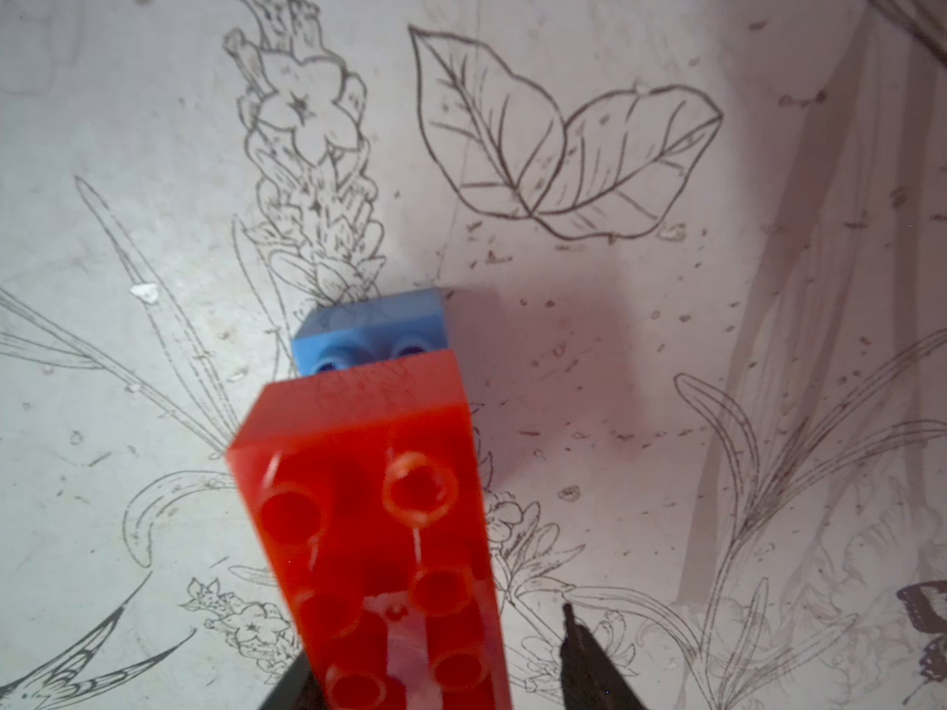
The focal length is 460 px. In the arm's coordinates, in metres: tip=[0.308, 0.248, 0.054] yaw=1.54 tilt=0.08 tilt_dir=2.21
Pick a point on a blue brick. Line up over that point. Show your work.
Blue brick: pixel (376, 324)
Where the gripper would land: (454, 655)
Offset right in the image ~ -0.015 m
Offset up in the image ~ 0.059 m
Image right, in the arm's axes = (cos(yaw), sin(yaw)) = (cos(1.54), sin(1.54)) = (0.031, 1.000)
Image up, in the arm's axes = (-sin(yaw), cos(yaw)) = (-1.000, 0.031)
Move = offset right * image right + offset up * image up = -0.015 * (0.031, 1.000) + 0.059 * (-1.000, 0.031) = (-0.059, -0.013) m
New position = tip + move = (0.308, 0.248) + (-0.059, -0.013) = (0.249, 0.235) m
Distance to move = sqrt((-0.059)**2 + (-0.013)**2) = 0.060 m
Lined up to begin with (within 0.02 m)? 0.060 >= 0.02, so no
